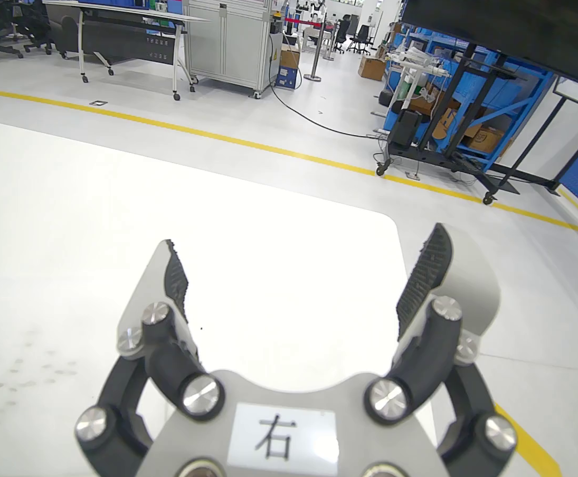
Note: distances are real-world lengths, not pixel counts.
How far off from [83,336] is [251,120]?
2592 mm

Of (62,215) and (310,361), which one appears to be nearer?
(310,361)

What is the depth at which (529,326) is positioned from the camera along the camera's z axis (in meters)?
1.24

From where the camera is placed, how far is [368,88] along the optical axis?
4.52m

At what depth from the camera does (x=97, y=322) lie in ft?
0.87

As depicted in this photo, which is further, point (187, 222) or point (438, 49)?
point (438, 49)

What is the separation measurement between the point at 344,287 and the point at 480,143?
2.99 meters

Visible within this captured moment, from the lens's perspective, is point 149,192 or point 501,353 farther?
point 501,353

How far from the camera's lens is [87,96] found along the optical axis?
7.293 feet

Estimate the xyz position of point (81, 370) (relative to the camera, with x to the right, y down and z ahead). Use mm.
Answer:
(-202, 129, 234)

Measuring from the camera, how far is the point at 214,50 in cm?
266.0

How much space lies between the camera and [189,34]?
2.55m

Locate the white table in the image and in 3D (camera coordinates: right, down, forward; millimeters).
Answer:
[101,197], at (-304, -67, 391)

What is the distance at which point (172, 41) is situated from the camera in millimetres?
2348

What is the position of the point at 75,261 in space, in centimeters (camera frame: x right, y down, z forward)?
(-27.3, 3.0, 30.7)

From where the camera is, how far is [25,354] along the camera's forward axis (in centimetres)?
22.9

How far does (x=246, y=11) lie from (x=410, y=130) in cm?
208.0

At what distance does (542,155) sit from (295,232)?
3.30 metres
